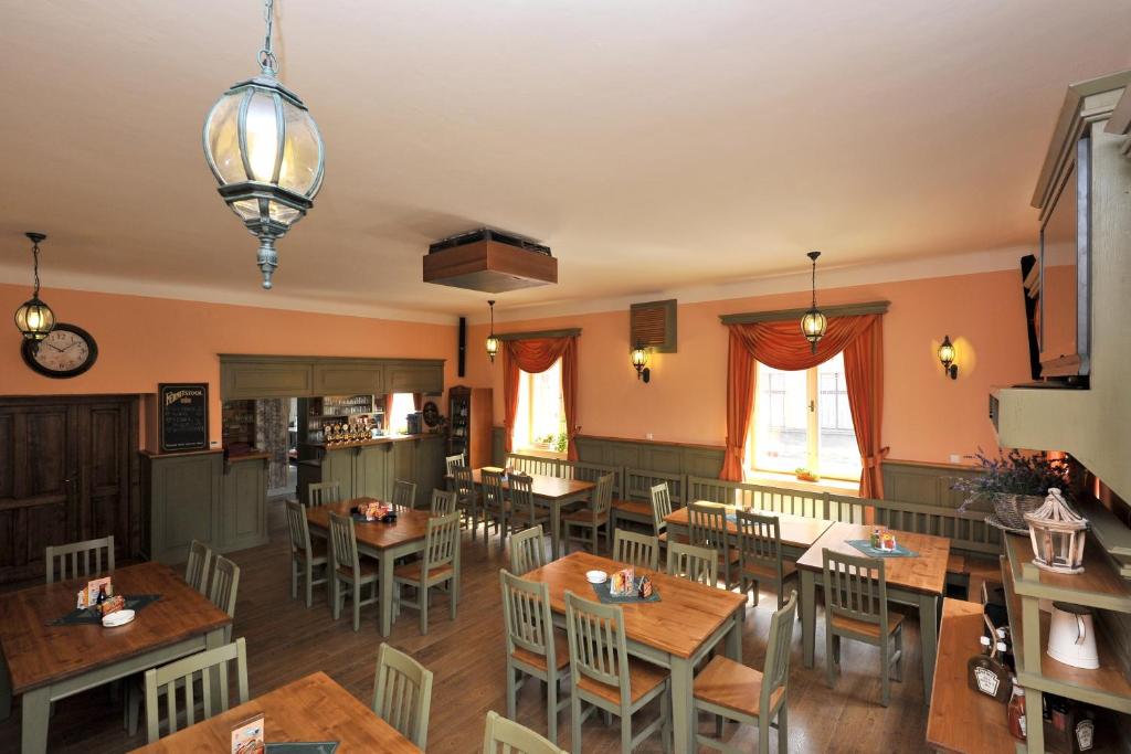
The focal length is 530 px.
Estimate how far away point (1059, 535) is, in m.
1.517
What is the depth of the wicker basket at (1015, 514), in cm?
179.9
